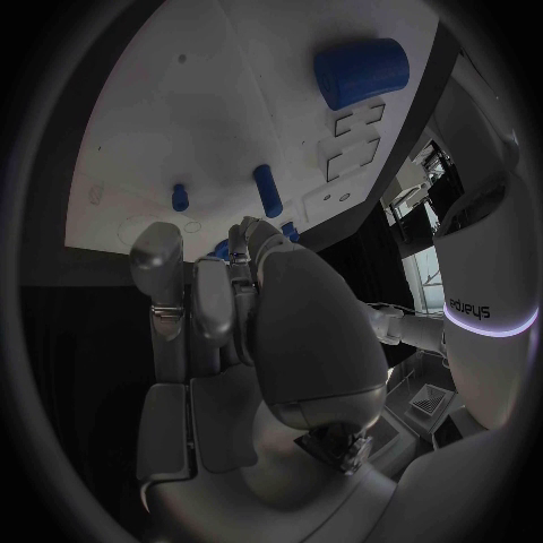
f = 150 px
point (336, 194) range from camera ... 0.23 m
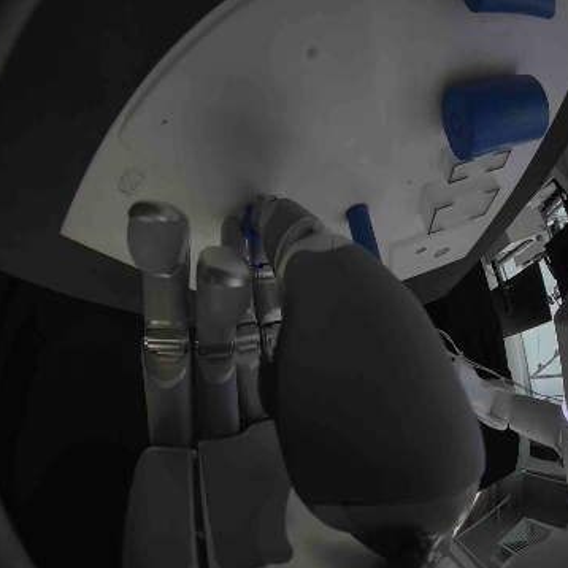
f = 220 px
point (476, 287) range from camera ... 1.18 m
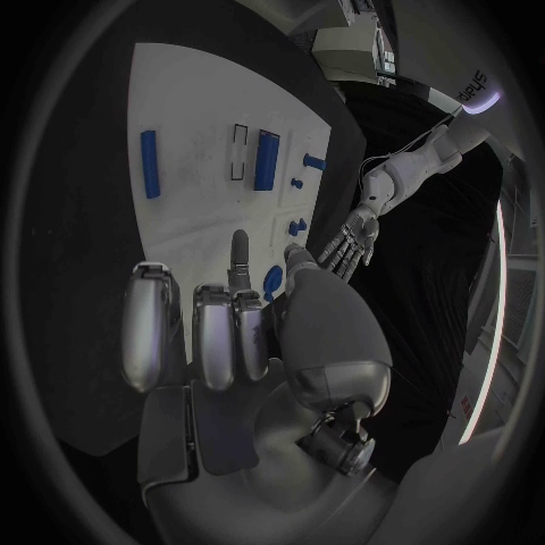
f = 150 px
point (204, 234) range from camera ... 0.18 m
